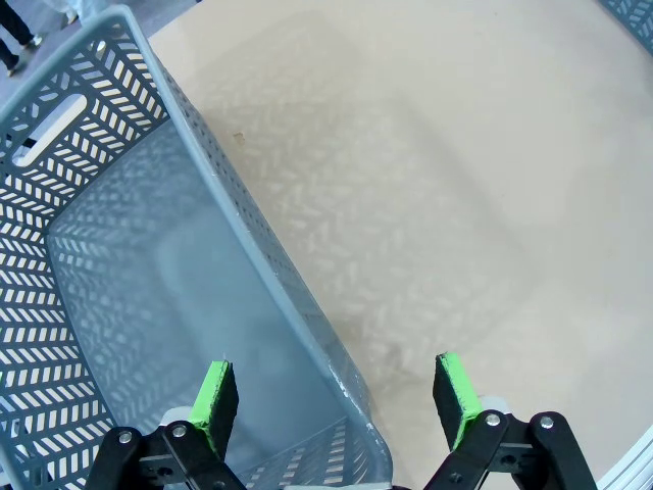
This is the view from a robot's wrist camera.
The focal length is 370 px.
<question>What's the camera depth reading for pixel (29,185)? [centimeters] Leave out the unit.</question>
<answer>24.2</answer>
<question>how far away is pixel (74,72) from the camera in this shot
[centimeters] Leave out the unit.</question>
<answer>19.4</answer>
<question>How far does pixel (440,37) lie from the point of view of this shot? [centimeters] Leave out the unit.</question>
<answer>27.5</answer>
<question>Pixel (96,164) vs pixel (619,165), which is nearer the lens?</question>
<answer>pixel (619,165)</answer>
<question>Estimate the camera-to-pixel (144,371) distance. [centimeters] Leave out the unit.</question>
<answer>25.7</answer>
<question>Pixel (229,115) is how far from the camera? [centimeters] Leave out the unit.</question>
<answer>28.8</answer>
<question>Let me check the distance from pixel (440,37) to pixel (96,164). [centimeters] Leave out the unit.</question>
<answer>32.4</answer>
